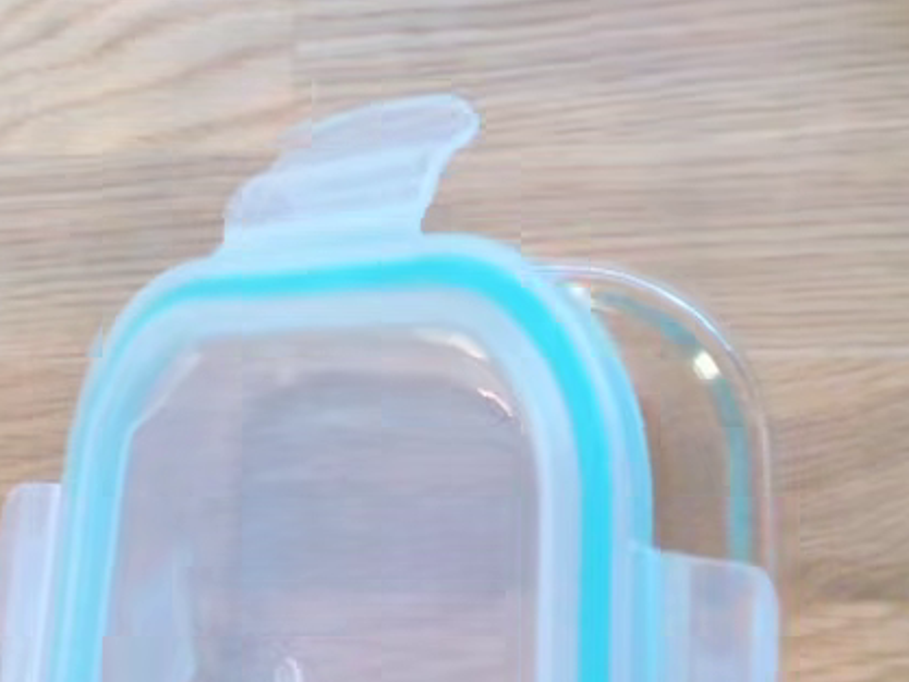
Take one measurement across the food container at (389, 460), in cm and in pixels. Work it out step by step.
Actual size ≈ 15.3 cm
Edge pixels: (81, 400), (755, 400)
Size in pixels = 755 - 81 = 674 px
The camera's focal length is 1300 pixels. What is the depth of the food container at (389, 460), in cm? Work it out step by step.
Depth = focal length · actual size / size in pixels = 1300 · 15.3 / 674 = 29.5 cm
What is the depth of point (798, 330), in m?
0.289
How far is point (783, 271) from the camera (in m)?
0.293
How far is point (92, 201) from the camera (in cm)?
31.5
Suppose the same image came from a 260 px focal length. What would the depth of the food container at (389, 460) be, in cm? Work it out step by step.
Depth = focal length · actual size / size in pixels = 260 · 15.3 / 674 = 5.9 cm
